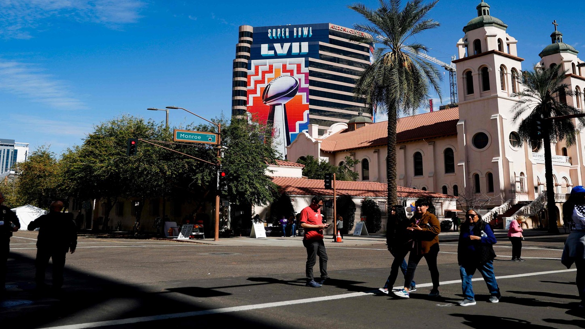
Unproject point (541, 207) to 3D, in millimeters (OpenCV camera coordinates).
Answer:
(22574, 3879, 45022)

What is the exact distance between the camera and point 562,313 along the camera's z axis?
6.95 meters

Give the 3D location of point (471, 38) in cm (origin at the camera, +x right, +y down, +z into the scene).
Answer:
(1874, -1315, 5157)

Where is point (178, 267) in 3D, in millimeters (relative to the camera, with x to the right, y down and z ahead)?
(-2889, 2606, 12877)

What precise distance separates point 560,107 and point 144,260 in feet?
103

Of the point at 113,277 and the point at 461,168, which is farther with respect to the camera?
the point at 461,168

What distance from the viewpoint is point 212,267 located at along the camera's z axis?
13093mm

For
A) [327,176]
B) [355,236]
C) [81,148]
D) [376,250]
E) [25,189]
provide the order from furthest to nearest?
[25,189] > [81,148] > [355,236] > [327,176] > [376,250]

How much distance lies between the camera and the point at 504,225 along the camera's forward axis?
136 ft

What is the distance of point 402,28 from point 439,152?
25833 mm

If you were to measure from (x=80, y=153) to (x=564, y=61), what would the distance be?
167ft

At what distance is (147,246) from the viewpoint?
22306 millimetres

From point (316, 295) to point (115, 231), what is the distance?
139ft

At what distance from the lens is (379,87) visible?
30.7 metres

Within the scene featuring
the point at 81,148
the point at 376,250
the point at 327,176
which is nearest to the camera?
the point at 376,250

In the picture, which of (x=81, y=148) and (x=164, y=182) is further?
(x=81, y=148)

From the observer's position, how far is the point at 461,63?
2042 inches

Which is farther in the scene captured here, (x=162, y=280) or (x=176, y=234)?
(x=176, y=234)

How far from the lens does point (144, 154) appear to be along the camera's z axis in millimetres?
31070

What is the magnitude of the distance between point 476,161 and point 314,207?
142 feet

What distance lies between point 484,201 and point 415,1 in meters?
24.5

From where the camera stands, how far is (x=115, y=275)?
1100 cm

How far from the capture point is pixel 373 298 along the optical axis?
8.21 metres
